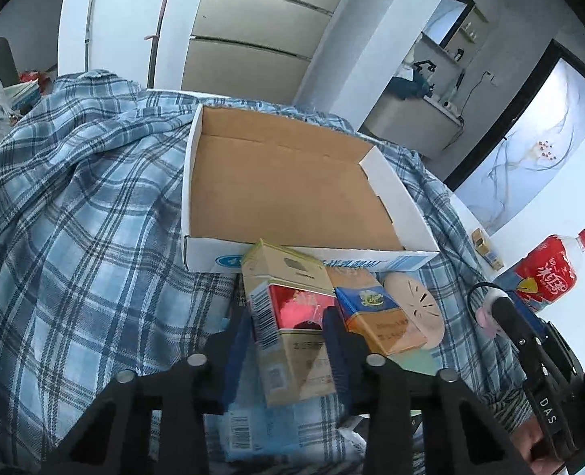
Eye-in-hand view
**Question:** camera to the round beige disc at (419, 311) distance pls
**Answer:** 18.9 cm or so.

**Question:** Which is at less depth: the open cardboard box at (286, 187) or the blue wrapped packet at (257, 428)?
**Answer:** Pretty sure it's the blue wrapped packet.

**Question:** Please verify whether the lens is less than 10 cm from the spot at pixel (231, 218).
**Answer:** no

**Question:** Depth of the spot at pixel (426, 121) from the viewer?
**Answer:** About 131.7 cm from the camera.

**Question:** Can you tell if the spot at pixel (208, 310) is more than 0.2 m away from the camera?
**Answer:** no

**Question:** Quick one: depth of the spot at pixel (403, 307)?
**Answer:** 17.6 cm.

